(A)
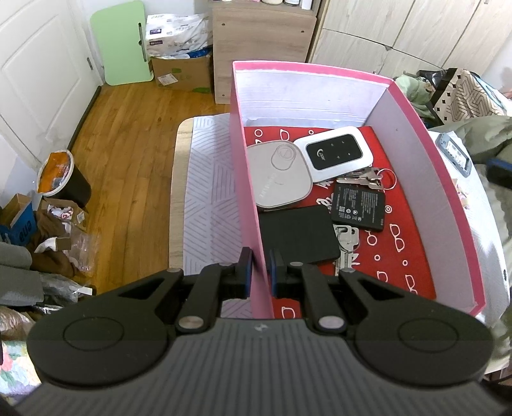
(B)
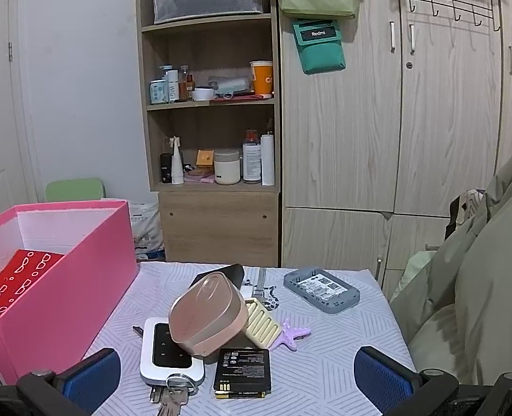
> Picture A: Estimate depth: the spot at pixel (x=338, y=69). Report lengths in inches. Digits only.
9.5
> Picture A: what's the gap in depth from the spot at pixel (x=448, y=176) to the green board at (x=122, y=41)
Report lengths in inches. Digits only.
34.2
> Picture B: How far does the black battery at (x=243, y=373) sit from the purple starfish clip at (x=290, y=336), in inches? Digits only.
2.6
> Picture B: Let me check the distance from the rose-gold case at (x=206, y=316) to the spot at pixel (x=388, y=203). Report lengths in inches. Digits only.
40.7
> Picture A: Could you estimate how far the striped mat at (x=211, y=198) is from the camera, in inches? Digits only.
10.4
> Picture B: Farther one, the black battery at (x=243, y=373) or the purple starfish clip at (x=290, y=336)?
purple starfish clip
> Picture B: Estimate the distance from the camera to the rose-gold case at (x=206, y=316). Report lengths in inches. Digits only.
11.8
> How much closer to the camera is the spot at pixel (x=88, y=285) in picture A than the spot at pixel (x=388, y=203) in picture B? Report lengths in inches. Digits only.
15.5
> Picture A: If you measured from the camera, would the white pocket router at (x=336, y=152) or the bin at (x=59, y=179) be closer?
white pocket router
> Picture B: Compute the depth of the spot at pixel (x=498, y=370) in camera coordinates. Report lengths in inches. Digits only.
8.6
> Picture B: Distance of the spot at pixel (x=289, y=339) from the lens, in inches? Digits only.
12.9
